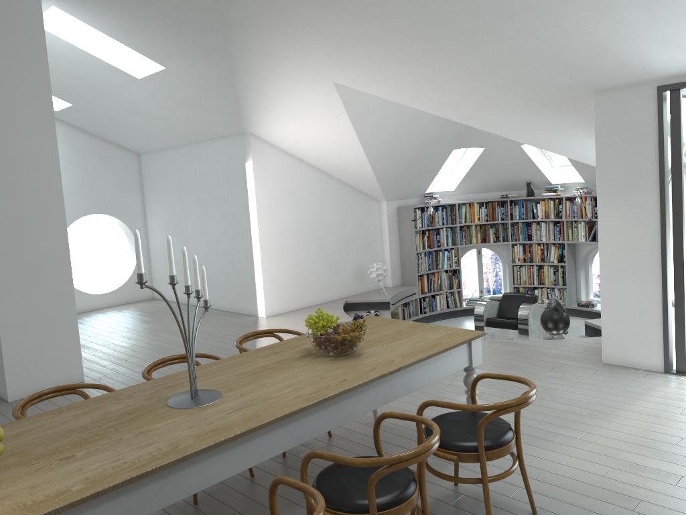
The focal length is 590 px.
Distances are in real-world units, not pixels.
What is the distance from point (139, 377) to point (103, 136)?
5.43 metres

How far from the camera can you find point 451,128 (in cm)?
864

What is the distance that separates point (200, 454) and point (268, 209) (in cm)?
626

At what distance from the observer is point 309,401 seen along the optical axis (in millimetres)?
2755

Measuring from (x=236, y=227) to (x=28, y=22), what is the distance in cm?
389

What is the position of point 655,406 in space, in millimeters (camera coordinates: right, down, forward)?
(2310, 1228, 4389)

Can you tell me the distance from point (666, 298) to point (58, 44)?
6.80 metres

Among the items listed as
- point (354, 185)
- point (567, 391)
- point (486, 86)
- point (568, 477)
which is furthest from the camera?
point (354, 185)

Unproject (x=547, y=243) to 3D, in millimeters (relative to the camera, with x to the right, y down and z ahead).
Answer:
(3627, 72, 10525)

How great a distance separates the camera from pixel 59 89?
8.24 meters

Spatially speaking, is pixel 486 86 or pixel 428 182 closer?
pixel 486 86

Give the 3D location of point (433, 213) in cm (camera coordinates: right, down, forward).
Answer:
(150, -43, 981)

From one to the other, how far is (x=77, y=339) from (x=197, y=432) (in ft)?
13.4

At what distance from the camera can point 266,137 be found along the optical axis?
325 inches

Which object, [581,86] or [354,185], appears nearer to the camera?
[581,86]

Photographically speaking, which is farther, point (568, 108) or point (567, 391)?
point (568, 108)

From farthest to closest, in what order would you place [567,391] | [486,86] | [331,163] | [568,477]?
[331,163] > [486,86] > [567,391] > [568,477]

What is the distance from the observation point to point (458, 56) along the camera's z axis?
5175 millimetres

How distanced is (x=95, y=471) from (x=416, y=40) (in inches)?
163

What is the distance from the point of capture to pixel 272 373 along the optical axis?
10.5ft

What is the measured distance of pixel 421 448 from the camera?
7.71ft

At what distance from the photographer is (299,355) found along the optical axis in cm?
354

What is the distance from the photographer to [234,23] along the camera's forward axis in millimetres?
5468
